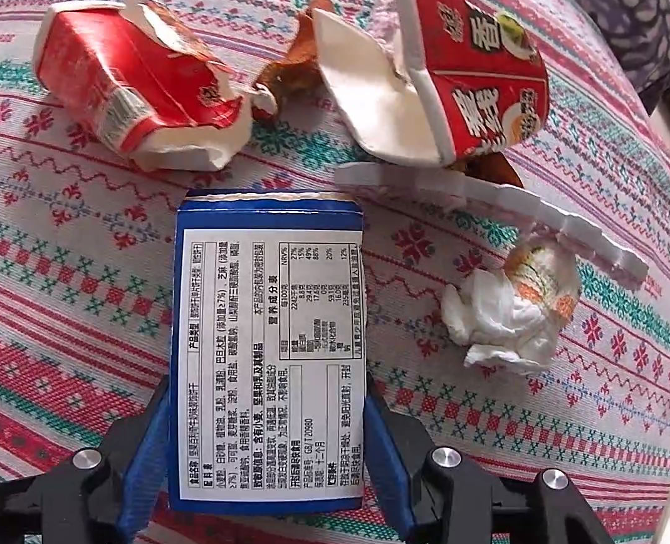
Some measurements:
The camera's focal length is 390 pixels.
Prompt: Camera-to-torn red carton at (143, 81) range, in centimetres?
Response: 10.1 centimetres

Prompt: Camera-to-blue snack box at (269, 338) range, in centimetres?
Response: 10.4 centimetres

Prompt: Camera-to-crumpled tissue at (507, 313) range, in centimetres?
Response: 11.8 centimetres

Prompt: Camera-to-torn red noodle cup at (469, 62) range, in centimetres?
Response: 10.5 centimetres

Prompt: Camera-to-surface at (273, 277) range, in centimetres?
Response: 10.8 centimetres

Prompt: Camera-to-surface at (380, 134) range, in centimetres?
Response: 12.2 centimetres

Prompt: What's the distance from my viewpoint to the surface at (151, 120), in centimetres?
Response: 9.6 centimetres

